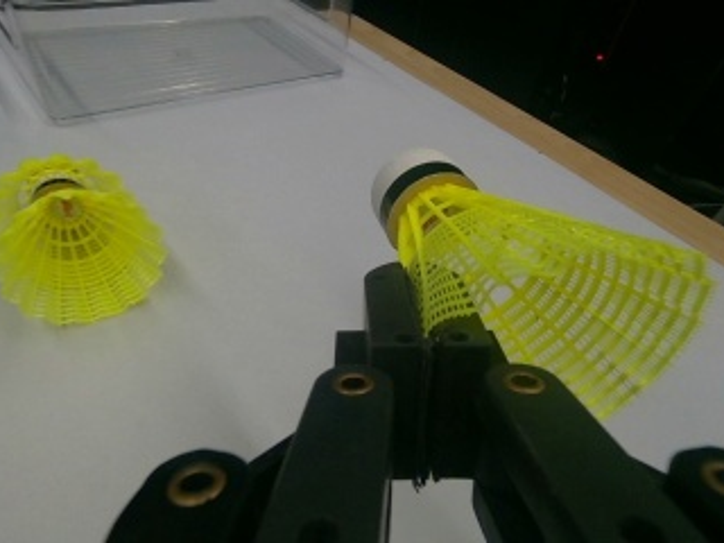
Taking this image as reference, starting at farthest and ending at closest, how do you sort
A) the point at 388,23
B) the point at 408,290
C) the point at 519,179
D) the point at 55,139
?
the point at 388,23 > the point at 519,179 > the point at 55,139 > the point at 408,290

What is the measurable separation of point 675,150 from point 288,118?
1644mm

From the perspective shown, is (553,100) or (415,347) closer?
(415,347)

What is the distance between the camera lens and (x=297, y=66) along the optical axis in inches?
16.70

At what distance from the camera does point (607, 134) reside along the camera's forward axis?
5.932 ft

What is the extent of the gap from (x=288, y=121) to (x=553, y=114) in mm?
1689

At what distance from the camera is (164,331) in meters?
0.228

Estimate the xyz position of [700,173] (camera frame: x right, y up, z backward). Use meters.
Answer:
(1.078, 0.314, -1.549)

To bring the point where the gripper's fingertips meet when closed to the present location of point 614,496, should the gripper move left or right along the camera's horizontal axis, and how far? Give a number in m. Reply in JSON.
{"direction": "right", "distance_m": 0.016}

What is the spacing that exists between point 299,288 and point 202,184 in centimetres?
10.7

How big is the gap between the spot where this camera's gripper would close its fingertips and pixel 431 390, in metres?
0.035

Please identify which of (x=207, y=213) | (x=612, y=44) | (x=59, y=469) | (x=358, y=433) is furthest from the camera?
(x=612, y=44)

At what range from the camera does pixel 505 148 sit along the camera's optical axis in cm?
40.8

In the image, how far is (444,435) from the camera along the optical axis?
7.9cm

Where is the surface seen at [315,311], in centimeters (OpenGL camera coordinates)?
(-2.4, -2.0, -25.1)

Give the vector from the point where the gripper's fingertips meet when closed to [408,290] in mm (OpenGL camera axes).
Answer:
(-1, 3, 16)

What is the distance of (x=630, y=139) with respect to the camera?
173.1cm

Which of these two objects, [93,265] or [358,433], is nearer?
[358,433]

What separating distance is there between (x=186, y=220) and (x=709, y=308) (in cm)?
32.1

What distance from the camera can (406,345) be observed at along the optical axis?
0.078 m

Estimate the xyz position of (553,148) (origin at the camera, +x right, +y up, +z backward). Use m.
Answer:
(0.178, 0.115, -0.456)

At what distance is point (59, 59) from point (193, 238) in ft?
0.506

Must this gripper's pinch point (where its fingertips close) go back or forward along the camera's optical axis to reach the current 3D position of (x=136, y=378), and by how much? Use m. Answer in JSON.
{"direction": "forward", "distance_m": 0.096}

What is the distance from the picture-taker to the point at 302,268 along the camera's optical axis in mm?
272

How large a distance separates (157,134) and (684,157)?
1.732 meters

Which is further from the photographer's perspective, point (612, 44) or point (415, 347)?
point (612, 44)

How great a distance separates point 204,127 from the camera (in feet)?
1.182
